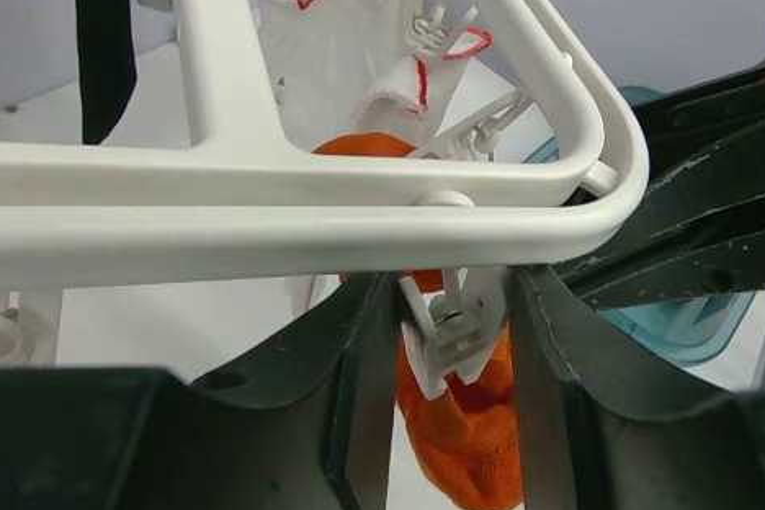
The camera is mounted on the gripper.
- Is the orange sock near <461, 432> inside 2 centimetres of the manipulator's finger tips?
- nope
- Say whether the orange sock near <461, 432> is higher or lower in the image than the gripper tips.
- lower
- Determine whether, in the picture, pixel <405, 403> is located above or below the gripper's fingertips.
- below
